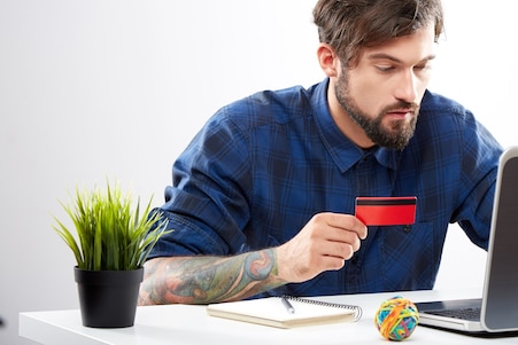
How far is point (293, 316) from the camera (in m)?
2.338
